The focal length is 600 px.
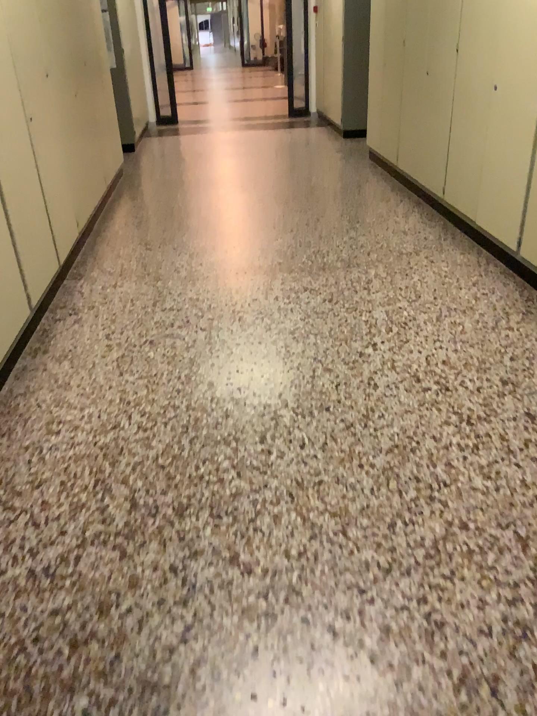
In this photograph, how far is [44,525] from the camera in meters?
1.87

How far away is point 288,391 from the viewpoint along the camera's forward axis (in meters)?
2.49

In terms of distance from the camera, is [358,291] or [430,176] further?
[430,176]

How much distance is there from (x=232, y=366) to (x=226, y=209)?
252 cm

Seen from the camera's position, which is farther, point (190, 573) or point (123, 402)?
point (123, 402)

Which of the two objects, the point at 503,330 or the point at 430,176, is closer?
the point at 503,330

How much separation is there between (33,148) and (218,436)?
1.96m

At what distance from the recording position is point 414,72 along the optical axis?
4668mm

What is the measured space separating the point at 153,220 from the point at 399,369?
2802mm

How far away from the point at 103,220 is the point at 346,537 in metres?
3.73

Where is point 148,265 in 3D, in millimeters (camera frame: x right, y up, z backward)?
(-776, 550, -3877)

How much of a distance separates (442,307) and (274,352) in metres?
0.98

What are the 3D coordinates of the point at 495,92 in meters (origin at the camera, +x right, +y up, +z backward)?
(1.30, 1.47, -3.40)

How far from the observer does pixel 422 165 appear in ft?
15.2

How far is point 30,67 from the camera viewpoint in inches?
127

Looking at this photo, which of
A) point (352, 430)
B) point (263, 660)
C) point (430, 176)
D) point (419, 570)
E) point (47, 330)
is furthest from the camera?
point (430, 176)

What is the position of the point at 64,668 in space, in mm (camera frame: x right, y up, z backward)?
(-490, -769, -1438)

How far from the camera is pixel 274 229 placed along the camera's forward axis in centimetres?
442

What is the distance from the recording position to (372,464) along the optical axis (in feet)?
6.77

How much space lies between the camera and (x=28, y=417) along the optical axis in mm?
2404

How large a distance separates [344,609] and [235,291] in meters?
2.18

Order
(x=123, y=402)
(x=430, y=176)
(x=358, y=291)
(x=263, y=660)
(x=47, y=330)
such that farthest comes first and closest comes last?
(x=430, y=176), (x=358, y=291), (x=47, y=330), (x=123, y=402), (x=263, y=660)

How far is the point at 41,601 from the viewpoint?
161 centimetres
